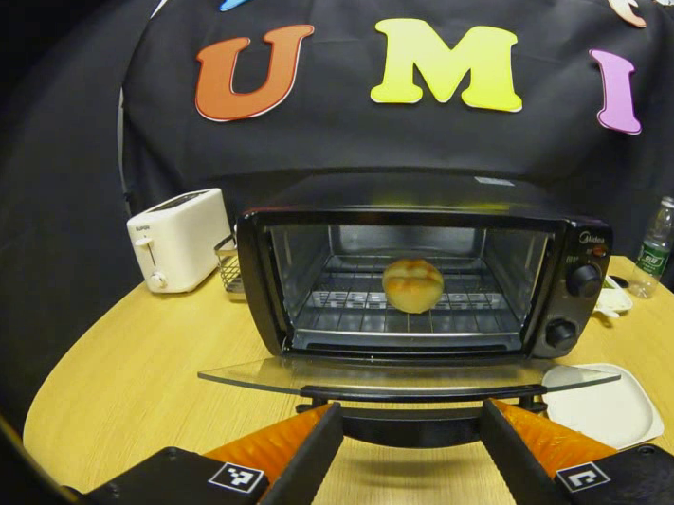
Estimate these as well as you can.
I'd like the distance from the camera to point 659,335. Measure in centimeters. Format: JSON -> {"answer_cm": 22.2}
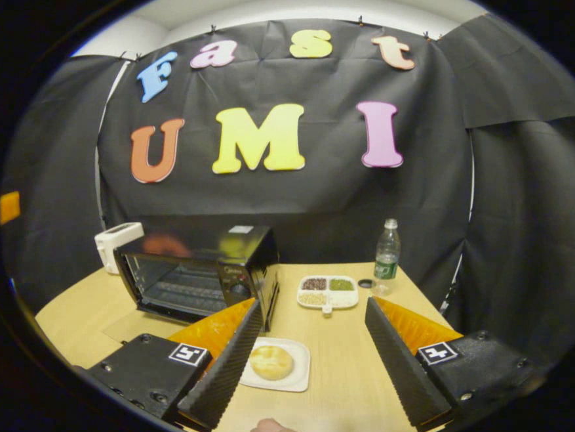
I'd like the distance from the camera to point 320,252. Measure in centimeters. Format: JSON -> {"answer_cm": 77.5}
